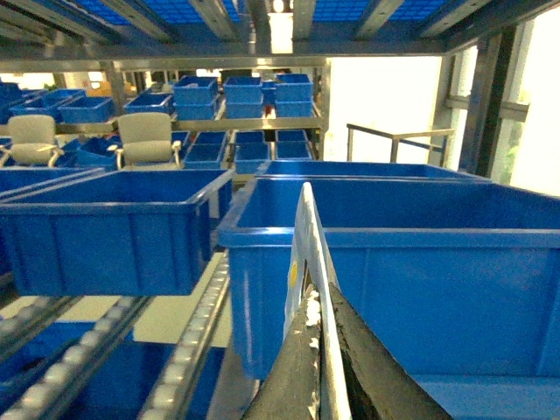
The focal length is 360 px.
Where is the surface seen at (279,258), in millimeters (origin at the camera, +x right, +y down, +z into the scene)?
(-8, 39, 328)

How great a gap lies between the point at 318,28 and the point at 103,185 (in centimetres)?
64.7

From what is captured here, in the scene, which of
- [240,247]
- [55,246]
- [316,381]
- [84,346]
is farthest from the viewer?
[55,246]

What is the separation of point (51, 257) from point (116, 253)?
11.2 cm

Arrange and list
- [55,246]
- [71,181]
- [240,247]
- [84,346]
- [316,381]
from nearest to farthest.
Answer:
[316,381] → [240,247] → [84,346] → [55,246] → [71,181]

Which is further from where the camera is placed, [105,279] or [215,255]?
[215,255]

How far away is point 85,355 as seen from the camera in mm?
468

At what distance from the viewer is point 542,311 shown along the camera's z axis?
0.348 metres

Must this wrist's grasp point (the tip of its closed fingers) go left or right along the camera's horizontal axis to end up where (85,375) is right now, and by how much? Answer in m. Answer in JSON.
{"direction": "left", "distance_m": 0.278}

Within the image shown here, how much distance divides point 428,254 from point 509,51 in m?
0.640

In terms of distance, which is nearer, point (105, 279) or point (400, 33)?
point (105, 279)

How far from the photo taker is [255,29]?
2.672ft

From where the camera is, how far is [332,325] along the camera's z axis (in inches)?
3.15

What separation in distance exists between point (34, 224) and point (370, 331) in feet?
2.141

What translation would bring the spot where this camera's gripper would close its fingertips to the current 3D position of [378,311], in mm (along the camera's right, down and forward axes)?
(81, 71, 248)

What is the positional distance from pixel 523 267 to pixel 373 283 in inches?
5.76

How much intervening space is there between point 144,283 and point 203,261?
11.4 cm

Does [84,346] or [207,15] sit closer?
[84,346]

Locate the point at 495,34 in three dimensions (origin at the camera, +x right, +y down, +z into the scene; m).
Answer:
(0.413, -0.362, 0.693)

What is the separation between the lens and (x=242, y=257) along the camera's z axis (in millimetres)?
328

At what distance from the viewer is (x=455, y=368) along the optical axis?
0.369 meters

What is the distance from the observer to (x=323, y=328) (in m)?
0.083

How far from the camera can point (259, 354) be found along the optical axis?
1.193 feet

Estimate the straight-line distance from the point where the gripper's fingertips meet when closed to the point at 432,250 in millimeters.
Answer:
261

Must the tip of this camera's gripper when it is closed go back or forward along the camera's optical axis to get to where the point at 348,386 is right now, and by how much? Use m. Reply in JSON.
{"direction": "back", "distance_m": 0.026}

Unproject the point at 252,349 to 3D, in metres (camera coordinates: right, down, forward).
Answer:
(-0.037, 0.137, 0.361)

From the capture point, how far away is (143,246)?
0.584 metres
